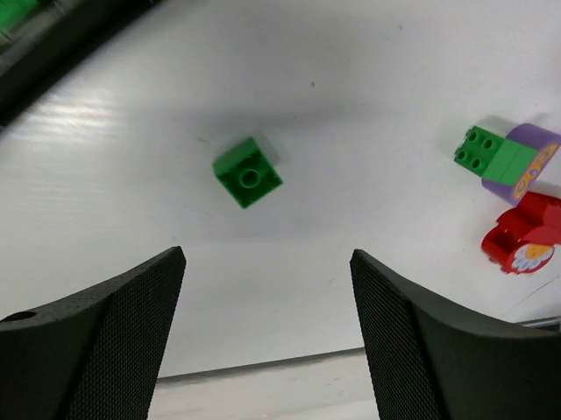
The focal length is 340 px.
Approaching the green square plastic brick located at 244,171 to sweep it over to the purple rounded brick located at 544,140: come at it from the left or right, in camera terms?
left
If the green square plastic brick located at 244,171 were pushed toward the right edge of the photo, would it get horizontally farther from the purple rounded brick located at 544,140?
no
